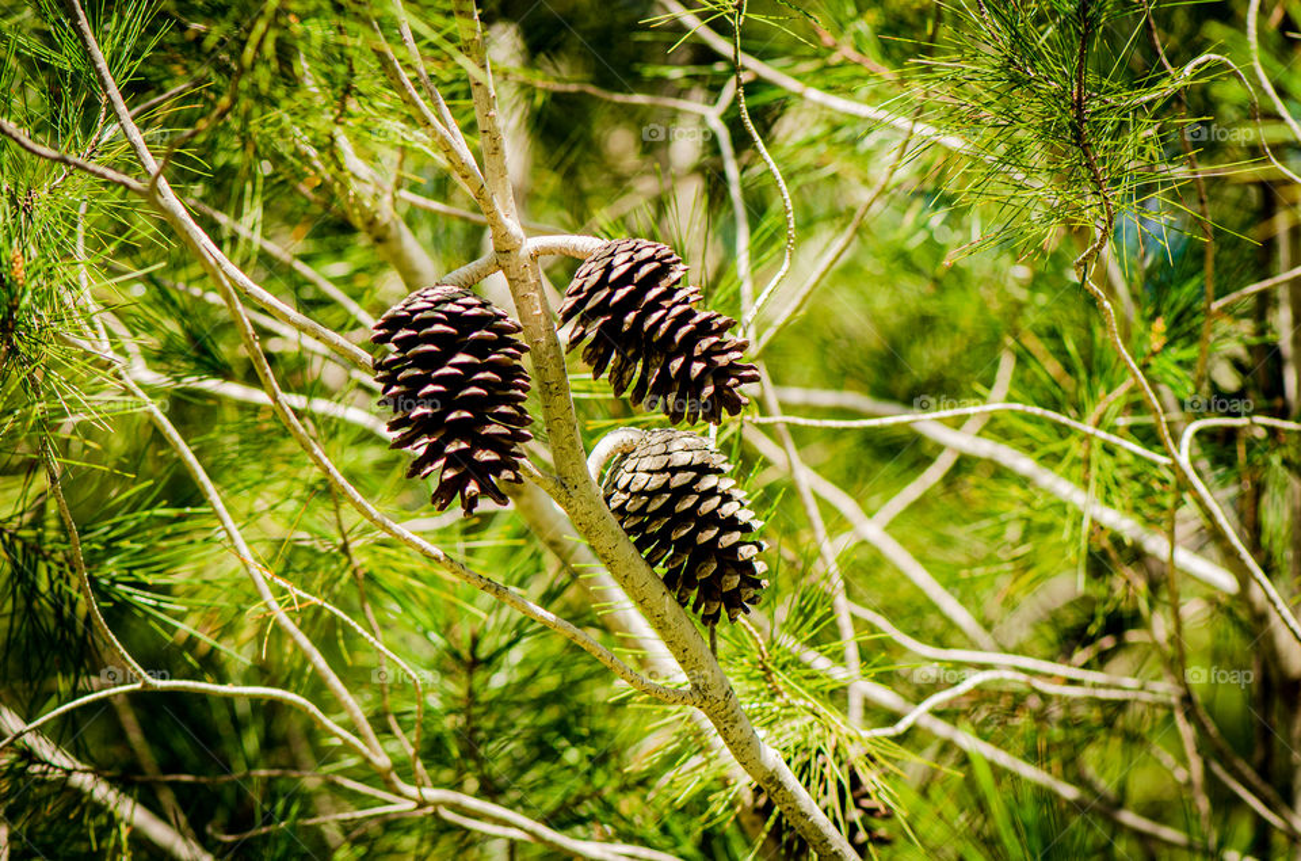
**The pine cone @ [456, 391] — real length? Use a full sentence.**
End to end, the pine cone @ [456, 391] spans about 8.0cm.

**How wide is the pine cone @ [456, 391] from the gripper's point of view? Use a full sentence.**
Measured across, the pine cone @ [456, 391] comes to 5.1cm.

